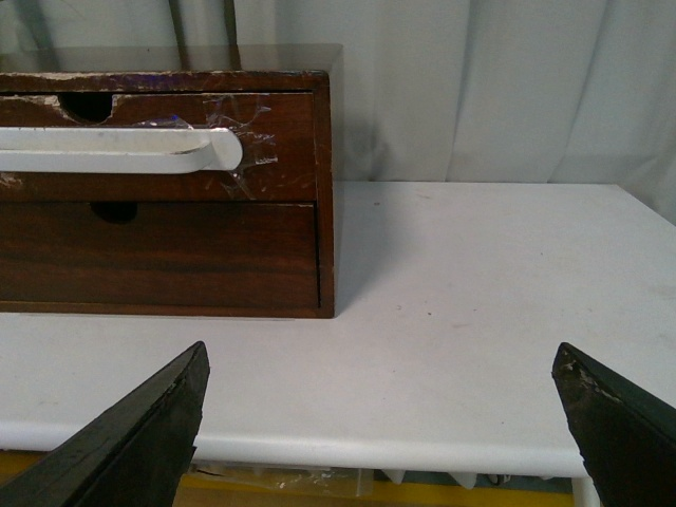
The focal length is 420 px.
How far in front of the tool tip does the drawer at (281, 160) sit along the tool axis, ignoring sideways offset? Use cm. 22.7 cm
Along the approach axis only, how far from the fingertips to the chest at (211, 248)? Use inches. 9.1 in
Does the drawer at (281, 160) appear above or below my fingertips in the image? above
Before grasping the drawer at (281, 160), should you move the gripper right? no
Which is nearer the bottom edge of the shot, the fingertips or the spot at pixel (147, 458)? the spot at pixel (147, 458)
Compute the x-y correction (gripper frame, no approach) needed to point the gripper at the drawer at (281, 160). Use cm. left 5.0 cm, down 2.2 cm
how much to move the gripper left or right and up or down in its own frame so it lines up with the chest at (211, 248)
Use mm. left 114 mm, down 99 mm
